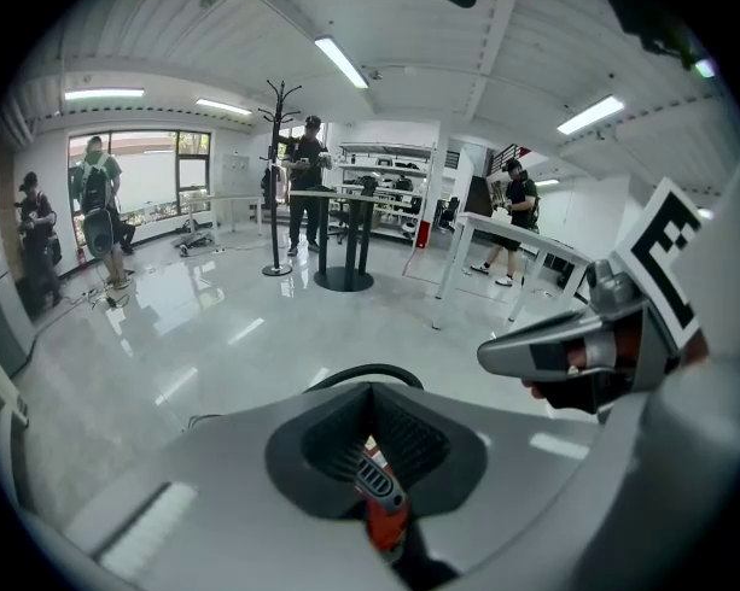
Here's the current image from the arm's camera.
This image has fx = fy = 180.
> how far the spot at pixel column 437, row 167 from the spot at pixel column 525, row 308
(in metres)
It's about 2.97 m.
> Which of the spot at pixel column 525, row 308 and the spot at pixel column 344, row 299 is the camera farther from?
The spot at pixel column 525, row 308 is deeper.
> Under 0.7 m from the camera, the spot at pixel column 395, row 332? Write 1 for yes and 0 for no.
0
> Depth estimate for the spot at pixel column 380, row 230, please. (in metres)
Roughly 3.55 m.
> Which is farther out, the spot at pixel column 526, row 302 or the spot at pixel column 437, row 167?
I think the spot at pixel column 437, row 167.
